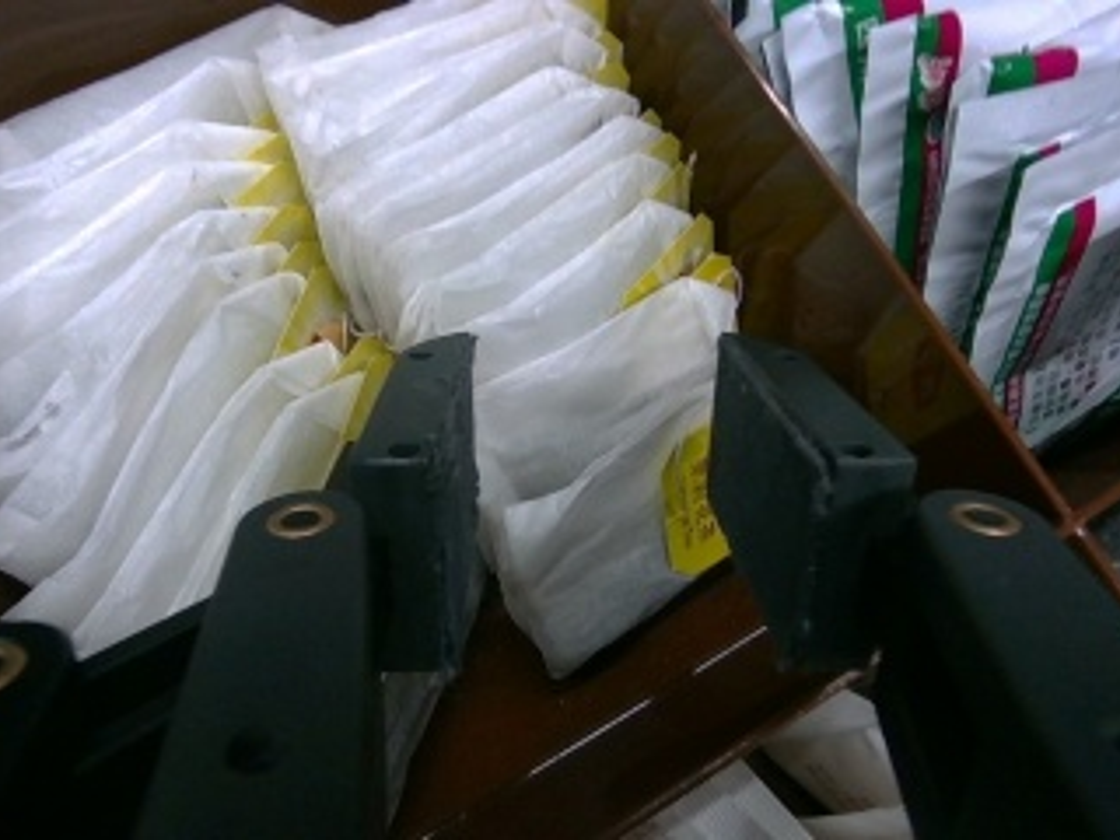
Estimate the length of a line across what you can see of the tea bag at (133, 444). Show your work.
Real span ~ 5.3 cm
Endpoints: (18, 577), (282, 274)
Span in pixels = sqrt((282 - 18)**2 + (577 - 274)**2) = 402 px
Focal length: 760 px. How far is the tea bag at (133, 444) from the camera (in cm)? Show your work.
Depth = focal length * real span / span in pixels = 760 * 5.3 / 402 = 10.0 cm
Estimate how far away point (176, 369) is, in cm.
10.3
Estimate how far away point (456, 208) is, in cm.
11.3
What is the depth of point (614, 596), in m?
0.114
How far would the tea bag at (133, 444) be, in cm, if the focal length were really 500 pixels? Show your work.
Depth = focal length * real span / span in pixels = 500 * 5.3 / 402 = 6.6 cm
